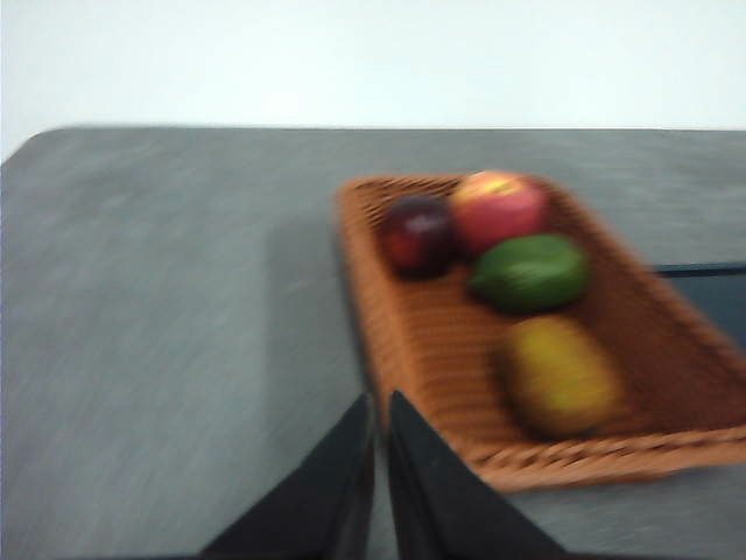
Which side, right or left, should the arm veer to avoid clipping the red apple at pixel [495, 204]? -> Left
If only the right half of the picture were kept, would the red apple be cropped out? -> No
